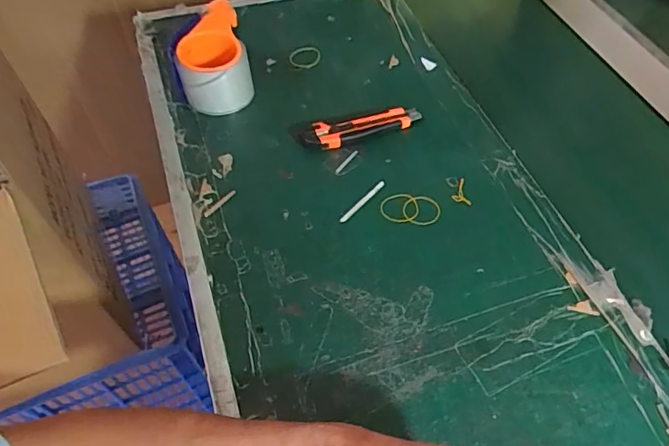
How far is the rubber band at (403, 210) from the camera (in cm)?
56.8
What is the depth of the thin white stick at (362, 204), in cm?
57.3
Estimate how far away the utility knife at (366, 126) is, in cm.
62.5
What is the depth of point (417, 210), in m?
0.565
